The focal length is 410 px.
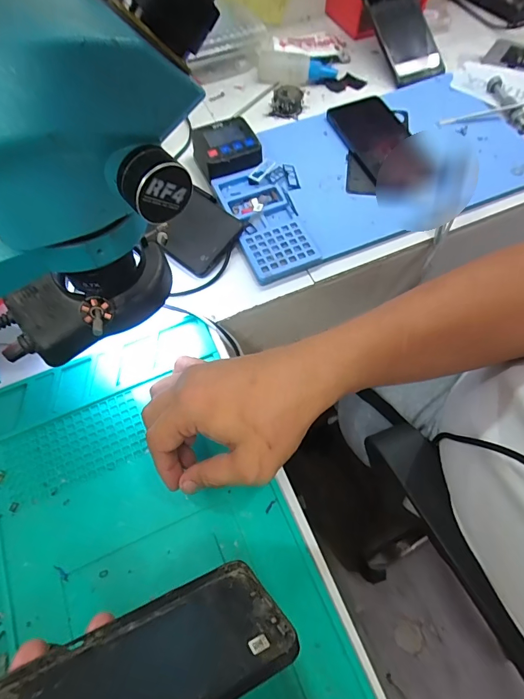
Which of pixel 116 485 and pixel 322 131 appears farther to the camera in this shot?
pixel 322 131

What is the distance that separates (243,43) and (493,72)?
14.10 inches

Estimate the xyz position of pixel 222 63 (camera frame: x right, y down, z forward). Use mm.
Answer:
(-60, -432, 615)

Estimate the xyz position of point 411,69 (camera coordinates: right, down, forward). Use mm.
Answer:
(390, -730, 1061)

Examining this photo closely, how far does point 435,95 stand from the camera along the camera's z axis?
1.835 ft

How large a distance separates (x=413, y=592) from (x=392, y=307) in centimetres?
92.3

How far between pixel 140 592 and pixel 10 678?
0.356ft

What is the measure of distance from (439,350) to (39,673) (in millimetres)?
315

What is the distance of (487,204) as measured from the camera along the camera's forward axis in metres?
0.463

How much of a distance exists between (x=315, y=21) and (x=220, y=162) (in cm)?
47.2

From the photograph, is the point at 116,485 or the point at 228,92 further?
the point at 228,92

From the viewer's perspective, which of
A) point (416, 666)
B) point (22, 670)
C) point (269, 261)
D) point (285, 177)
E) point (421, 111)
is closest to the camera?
point (22, 670)

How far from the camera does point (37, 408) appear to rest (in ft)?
1.212

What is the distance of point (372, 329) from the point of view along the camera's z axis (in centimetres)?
28.9

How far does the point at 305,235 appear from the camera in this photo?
0.440 m

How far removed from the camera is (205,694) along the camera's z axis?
168 mm

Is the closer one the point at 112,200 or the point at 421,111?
the point at 112,200

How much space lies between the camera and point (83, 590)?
0.304 m

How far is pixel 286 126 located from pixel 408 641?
107.0cm

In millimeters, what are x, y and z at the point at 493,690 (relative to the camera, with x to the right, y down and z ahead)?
(499, 736, 879)

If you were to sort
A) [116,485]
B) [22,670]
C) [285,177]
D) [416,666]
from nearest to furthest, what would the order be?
[22,670]
[116,485]
[285,177]
[416,666]

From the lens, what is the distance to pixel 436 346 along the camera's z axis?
1.024ft

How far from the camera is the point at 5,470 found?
1.132ft
